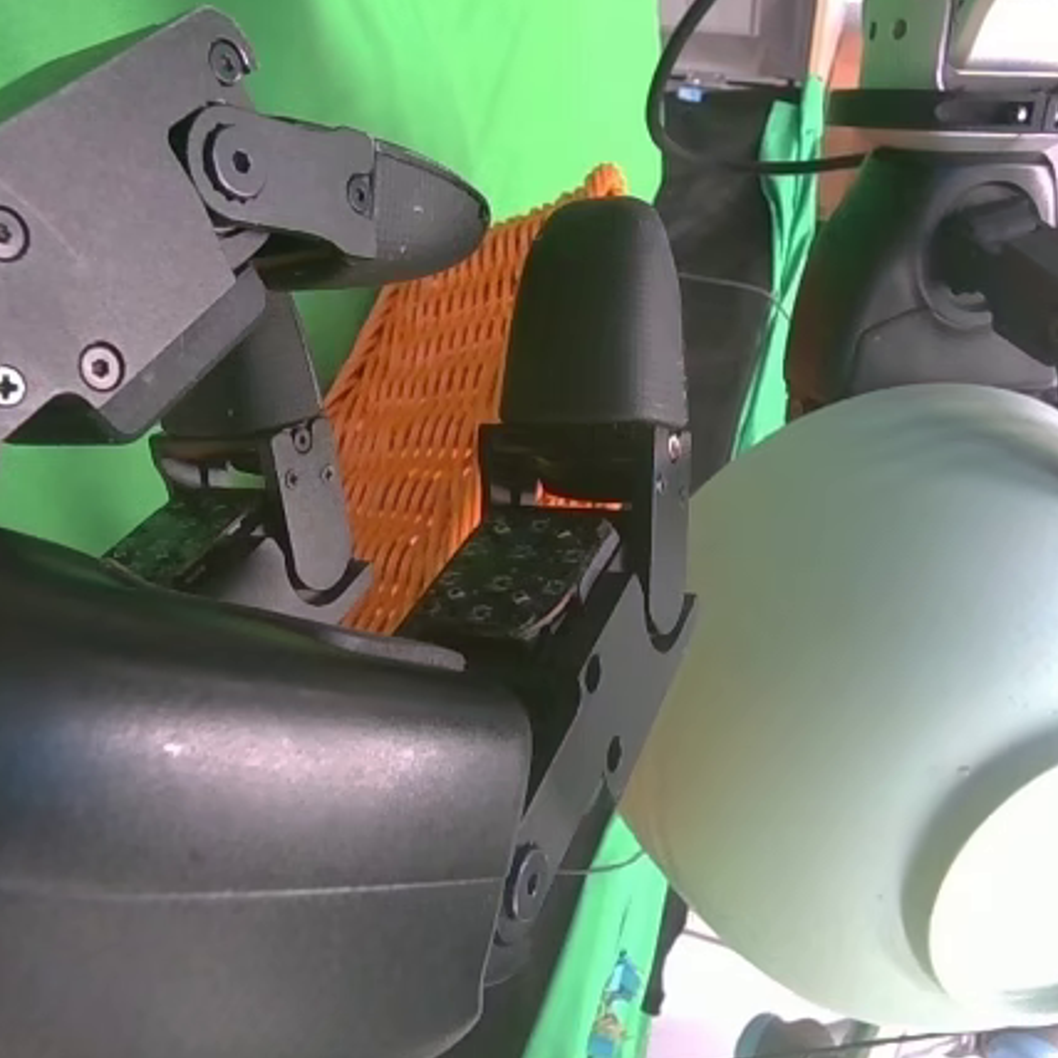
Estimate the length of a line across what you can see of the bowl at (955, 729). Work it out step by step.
True span ≈ 16.7 cm
Edges: (891, 1025), (1038, 403)
Span in the image = √((1038 − 891)² + (1025 − 403)²) = 639 px
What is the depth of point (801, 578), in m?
0.238
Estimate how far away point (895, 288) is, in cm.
27.6
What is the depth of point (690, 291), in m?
1.122
